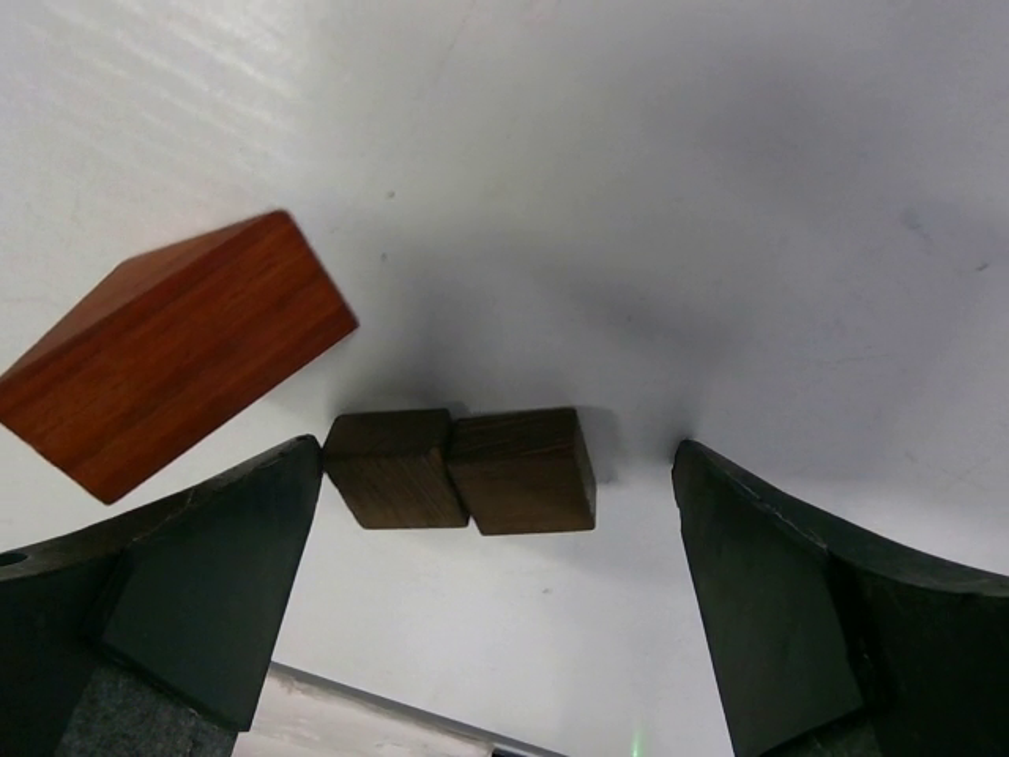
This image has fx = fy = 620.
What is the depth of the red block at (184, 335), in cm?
10.6
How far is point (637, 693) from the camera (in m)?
0.250
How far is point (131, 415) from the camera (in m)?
0.111
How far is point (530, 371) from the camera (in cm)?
13.7
